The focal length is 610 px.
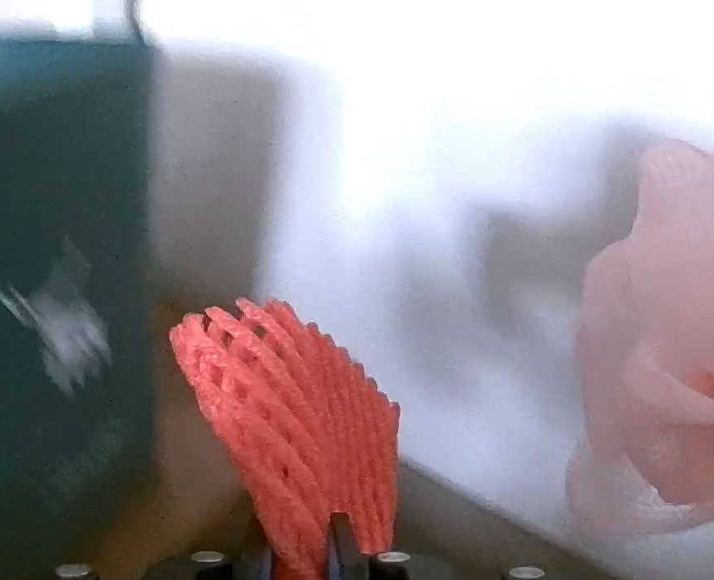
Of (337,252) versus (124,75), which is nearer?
(124,75)

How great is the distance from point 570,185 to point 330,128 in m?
0.198

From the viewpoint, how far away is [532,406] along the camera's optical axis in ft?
1.576

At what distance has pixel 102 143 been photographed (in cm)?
20.4

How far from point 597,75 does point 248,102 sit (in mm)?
298

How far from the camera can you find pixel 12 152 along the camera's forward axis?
0.554 ft

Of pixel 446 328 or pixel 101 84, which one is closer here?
pixel 101 84

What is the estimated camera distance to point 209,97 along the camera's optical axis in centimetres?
53.8

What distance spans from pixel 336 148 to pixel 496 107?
14.2cm

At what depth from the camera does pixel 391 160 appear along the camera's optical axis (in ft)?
1.533

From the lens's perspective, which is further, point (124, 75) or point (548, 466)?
point (548, 466)

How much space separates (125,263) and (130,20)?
409mm

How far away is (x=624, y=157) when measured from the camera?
36.7 cm

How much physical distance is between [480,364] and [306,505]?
38.4cm

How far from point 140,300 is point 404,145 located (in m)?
0.259

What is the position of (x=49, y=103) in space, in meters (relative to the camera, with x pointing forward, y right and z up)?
(0.175, -0.098, 0.065)

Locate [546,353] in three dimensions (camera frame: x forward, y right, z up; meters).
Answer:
(0.455, 0.147, -0.046)

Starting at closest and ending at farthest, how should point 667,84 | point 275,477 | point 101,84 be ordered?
point 275,477
point 101,84
point 667,84

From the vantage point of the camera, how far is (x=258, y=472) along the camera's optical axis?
127 millimetres

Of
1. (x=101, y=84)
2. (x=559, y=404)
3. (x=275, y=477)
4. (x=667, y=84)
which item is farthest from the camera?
(x=559, y=404)

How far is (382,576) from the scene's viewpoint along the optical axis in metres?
0.097

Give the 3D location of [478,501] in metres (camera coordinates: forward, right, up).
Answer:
(0.562, 0.122, -0.203)

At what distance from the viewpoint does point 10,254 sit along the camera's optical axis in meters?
0.182
